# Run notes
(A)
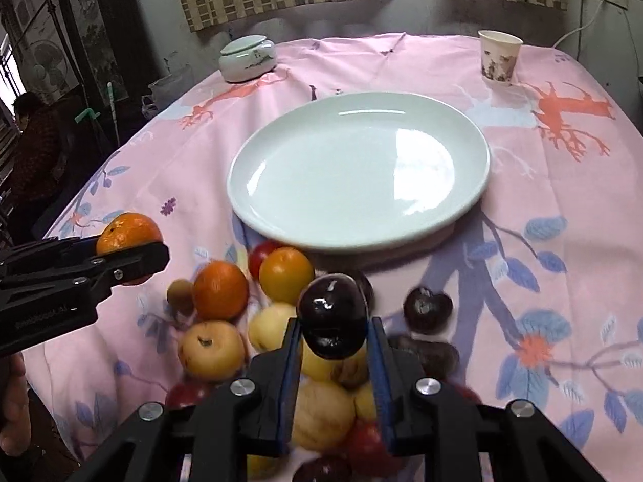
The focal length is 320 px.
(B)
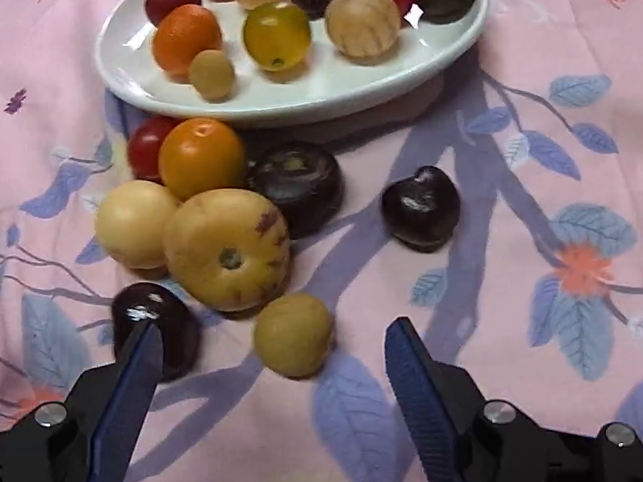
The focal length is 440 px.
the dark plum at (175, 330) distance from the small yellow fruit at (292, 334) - 4.1 centimetres
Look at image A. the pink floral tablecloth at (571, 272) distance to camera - 19.5 centimetres
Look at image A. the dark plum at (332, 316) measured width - 2.6 centimetres
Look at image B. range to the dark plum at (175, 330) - 14.7 centimetres
